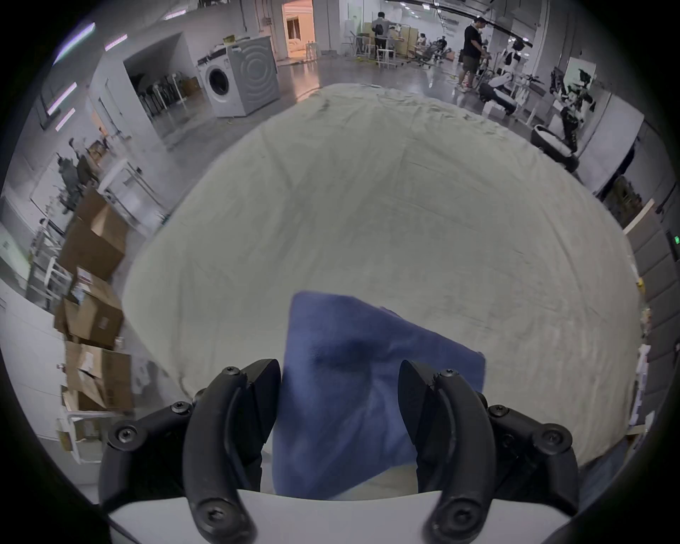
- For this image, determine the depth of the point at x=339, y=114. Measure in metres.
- approx. 0.494 m
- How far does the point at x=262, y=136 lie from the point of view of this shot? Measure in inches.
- approx. 18.0 in
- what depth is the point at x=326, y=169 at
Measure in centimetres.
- approx. 37.1 cm
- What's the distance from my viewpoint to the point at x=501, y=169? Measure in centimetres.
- approx. 38.5 cm
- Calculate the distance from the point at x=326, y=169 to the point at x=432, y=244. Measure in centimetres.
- approx. 25.0 cm
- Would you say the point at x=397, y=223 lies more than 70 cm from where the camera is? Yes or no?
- no
